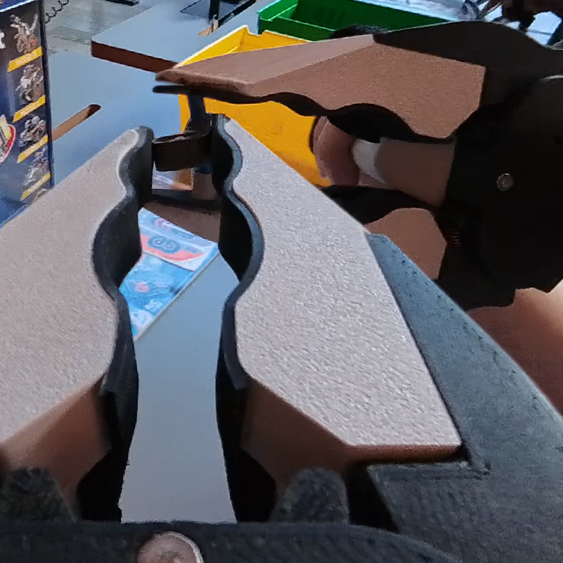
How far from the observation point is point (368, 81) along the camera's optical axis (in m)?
0.16

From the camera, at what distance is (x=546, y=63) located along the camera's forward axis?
186 millimetres

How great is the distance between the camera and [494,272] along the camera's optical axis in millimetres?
204

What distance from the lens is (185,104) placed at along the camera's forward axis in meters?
0.66

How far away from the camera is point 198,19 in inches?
43.26

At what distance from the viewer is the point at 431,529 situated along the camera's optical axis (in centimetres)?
6.5

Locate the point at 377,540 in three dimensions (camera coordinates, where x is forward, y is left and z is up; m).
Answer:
(0.060, -0.008, -0.023)

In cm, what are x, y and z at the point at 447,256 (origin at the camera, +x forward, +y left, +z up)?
(19.8, -5.2, 1.2)

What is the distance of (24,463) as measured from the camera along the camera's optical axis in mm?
65

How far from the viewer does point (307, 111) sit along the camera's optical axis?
0.16 meters

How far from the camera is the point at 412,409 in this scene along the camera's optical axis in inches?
2.98
